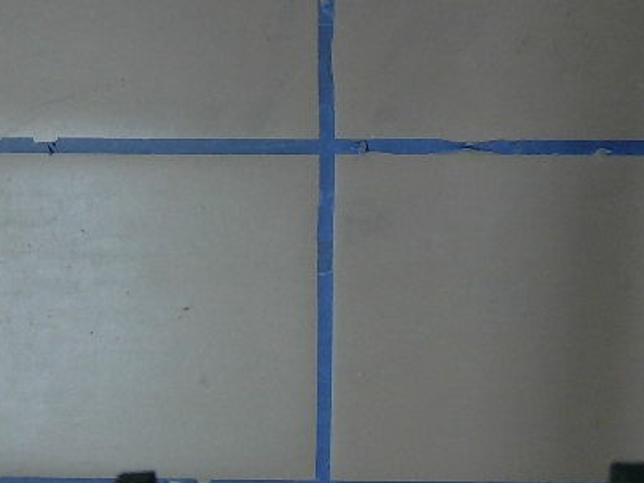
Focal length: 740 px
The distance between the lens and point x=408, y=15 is 46.3 centimeters.
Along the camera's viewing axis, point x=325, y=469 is 52.6 centimeters out.
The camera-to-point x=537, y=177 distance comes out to 48.3 centimeters.
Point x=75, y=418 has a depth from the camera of 52.1 centimeters.
